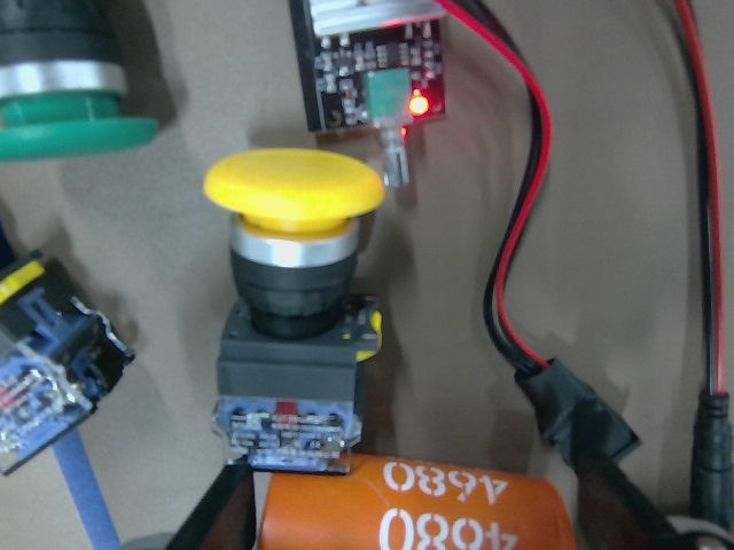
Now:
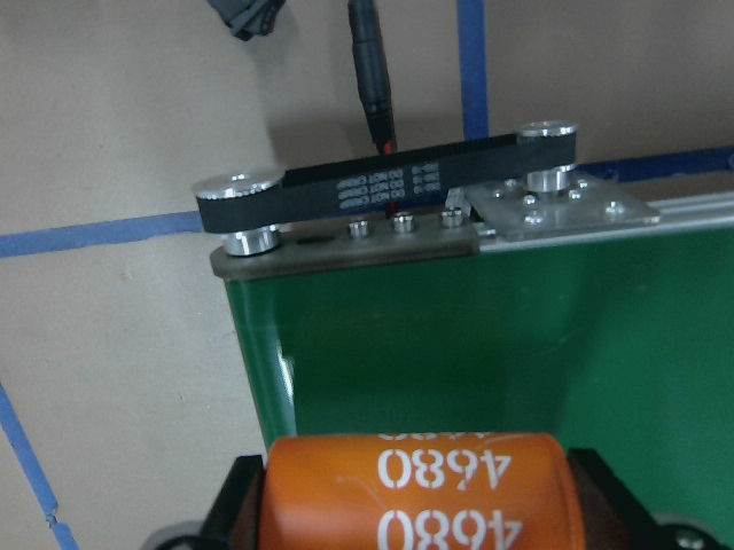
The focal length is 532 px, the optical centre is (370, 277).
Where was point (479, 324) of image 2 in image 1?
out of view
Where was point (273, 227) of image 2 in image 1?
out of view
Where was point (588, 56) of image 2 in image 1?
out of view
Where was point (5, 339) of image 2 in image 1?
out of view
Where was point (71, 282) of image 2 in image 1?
out of view
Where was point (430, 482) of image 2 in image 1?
moved
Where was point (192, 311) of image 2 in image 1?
out of view
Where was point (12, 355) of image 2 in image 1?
out of view
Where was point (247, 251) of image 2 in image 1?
out of view
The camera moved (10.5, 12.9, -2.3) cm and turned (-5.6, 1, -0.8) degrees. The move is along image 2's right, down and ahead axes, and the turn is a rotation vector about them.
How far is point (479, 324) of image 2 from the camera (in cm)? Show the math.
Same point in image 1: out of view, so can't triangulate
Depth ≈ 16.7 cm
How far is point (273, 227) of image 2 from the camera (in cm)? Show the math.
Same point in image 1: out of view, so can't triangulate
Depth ≈ 15.6 cm
